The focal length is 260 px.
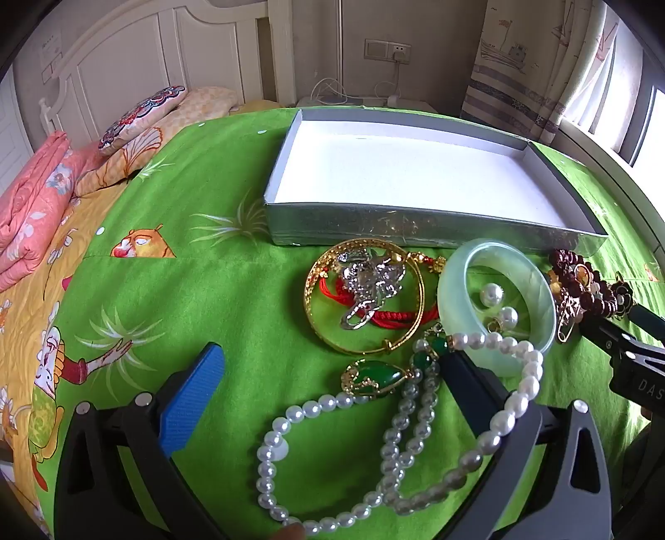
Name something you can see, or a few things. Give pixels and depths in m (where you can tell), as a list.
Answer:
- wall socket (387, 51)
- folded pink quilt (33, 208)
- embroidered pillow (144, 119): 0.510 m

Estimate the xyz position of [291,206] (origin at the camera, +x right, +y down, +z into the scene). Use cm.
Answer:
(-2.0, -3.5, 12.8)

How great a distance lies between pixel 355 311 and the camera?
0.391 feet

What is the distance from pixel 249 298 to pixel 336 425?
7.8cm

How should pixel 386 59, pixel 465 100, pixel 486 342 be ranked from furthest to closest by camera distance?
pixel 386 59 > pixel 465 100 > pixel 486 342

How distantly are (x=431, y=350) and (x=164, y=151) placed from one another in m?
0.362

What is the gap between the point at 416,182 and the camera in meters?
0.192

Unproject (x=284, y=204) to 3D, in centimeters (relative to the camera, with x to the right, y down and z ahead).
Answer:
(-2.4, -3.6, 12.8)

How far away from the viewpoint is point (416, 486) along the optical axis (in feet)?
0.249

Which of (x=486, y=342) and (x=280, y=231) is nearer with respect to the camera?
(x=486, y=342)

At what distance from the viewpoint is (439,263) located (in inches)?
5.54

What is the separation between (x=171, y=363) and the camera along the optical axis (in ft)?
0.352

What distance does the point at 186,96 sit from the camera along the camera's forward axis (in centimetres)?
64.9

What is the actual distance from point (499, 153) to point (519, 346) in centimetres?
27.5

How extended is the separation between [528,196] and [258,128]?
12.34 inches

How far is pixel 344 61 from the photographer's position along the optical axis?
71.0 cm

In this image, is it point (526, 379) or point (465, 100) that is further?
point (465, 100)

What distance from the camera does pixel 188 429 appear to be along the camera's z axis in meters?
0.070
